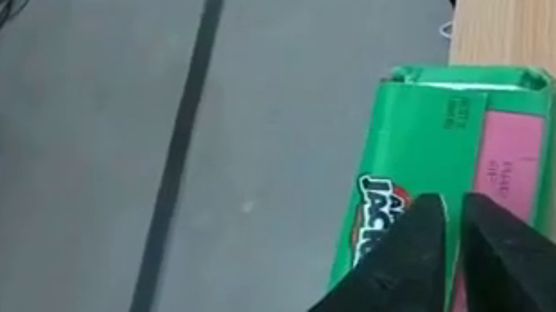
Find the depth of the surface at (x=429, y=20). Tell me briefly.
It's 4.4 feet away.
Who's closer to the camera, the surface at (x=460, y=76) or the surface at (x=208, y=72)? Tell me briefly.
It's the surface at (x=460, y=76).
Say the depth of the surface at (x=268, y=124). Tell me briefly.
That's 5.0 feet.
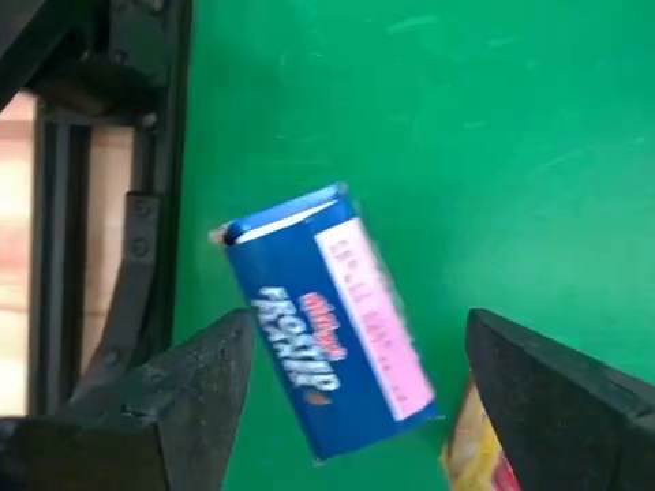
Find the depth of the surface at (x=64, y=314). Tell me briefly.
It's 0.8 feet away.
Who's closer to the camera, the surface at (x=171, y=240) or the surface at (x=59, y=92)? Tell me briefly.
It's the surface at (x=59, y=92).
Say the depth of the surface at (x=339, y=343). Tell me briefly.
That's 0.5 feet.
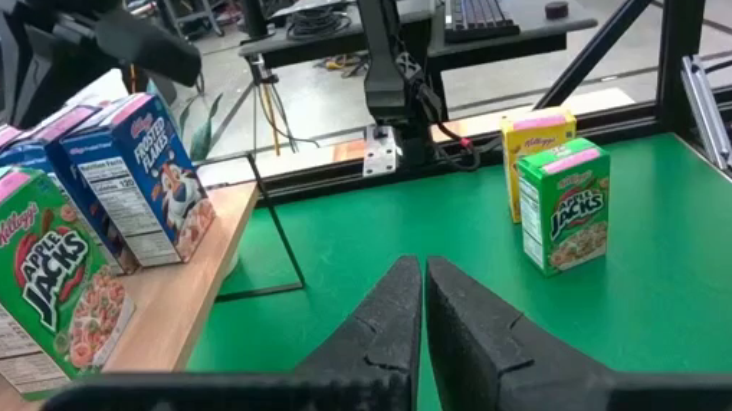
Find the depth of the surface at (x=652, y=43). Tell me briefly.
It's 9.1 feet away.
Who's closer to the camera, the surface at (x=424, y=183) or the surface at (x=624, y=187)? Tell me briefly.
It's the surface at (x=624, y=187).
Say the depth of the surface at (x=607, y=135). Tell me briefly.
That's 2.1 feet.
